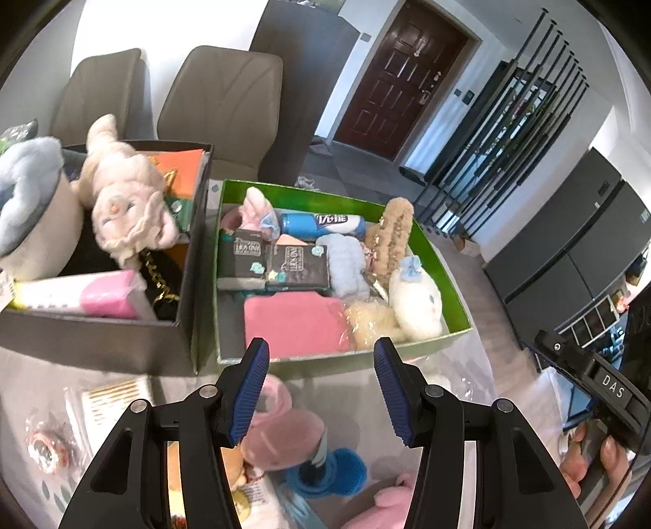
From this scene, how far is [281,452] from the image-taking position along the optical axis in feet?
0.44

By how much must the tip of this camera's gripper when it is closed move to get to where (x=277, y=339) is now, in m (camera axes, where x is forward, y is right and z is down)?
(0.083, -0.040, 0.022)

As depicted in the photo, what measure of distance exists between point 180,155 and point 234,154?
0.82m

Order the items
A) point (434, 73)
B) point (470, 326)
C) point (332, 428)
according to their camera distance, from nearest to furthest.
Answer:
1. point (332, 428)
2. point (470, 326)
3. point (434, 73)

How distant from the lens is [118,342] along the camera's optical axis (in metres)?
0.12

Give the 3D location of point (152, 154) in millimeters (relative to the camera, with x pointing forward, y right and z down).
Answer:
(190, -172, -122)

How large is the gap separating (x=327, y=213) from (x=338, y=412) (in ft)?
0.81

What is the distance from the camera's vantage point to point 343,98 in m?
2.09

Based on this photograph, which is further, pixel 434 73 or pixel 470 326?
pixel 434 73

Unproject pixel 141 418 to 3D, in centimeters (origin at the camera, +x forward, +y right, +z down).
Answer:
(5.5, -5.8, 4.6)

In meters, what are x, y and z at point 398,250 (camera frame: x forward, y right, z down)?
(0.311, 0.096, -0.031)

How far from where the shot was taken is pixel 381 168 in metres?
2.57

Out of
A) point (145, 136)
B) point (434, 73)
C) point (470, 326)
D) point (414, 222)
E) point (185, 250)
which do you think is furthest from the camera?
point (434, 73)

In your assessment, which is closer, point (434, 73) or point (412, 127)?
point (434, 73)

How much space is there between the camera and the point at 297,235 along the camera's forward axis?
1.004ft

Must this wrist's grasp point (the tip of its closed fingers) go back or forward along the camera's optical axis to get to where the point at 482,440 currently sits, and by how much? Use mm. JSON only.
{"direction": "back", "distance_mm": 73}

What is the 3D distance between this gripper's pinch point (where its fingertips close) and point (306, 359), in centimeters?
5.0

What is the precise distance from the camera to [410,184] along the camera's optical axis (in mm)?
2634

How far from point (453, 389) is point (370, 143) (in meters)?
2.95

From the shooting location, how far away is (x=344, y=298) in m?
0.25

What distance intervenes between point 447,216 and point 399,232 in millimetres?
2163

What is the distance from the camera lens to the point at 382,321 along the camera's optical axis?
0.24m

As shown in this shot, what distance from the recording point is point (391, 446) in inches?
8.63

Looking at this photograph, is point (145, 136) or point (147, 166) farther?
point (145, 136)

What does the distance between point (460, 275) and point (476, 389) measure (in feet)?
6.08

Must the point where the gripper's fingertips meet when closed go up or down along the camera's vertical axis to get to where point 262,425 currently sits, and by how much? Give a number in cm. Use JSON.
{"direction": "down", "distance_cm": 6.9}

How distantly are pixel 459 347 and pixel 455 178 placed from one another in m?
1.99
